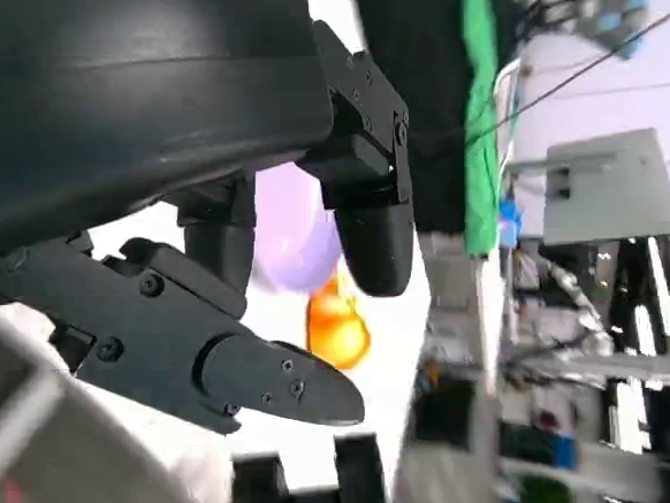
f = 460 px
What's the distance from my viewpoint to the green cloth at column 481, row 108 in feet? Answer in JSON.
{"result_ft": 3.0}
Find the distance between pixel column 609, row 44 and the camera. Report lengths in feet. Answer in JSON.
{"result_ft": 4.3}
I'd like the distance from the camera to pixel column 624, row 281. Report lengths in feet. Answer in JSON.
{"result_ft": 14.6}
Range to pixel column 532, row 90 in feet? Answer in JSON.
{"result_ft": 6.6}
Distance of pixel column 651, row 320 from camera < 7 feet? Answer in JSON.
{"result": false}
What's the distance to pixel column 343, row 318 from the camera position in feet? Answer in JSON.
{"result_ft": 1.4}
